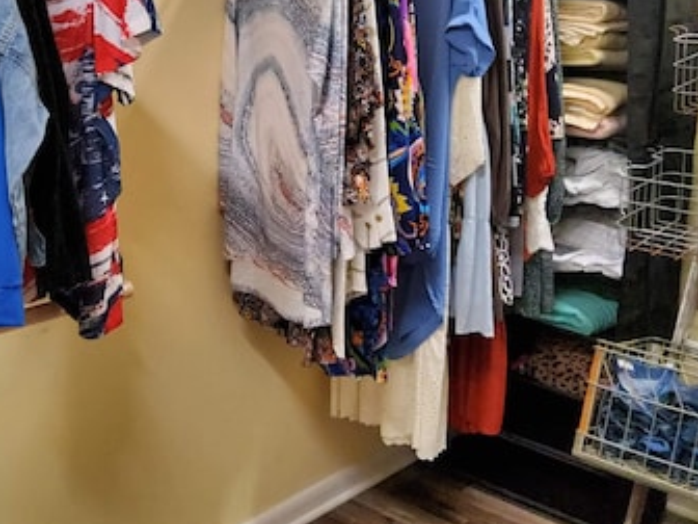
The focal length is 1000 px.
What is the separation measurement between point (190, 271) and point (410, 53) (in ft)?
2.28

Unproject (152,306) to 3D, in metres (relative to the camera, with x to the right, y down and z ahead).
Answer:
(-0.43, 0.10, 2.16)

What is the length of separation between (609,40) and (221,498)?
1445mm

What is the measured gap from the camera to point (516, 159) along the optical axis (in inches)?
86.8

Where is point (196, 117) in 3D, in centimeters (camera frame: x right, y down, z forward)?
(-33, -31, 213)

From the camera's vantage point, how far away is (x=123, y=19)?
1507mm

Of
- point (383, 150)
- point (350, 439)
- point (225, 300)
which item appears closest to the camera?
point (383, 150)

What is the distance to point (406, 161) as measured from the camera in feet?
6.49

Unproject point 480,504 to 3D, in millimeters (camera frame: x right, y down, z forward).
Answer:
(354, 658, 2860)

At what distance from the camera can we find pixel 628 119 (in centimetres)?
238

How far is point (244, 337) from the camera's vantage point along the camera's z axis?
2.41 meters

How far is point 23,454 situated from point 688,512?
1775 mm

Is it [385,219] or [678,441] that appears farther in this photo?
[678,441]

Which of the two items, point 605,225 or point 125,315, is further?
point 605,225

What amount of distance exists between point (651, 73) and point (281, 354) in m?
1.09

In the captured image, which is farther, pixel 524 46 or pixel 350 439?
pixel 350 439

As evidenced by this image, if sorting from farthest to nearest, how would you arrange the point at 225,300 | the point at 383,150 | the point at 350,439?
1. the point at 350,439
2. the point at 225,300
3. the point at 383,150

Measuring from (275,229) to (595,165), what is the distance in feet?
2.86

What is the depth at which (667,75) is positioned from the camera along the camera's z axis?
7.70ft

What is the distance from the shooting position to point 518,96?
2.20 m

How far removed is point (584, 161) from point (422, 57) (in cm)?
64

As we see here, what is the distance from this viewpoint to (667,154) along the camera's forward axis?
2466mm

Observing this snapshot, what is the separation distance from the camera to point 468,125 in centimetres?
207
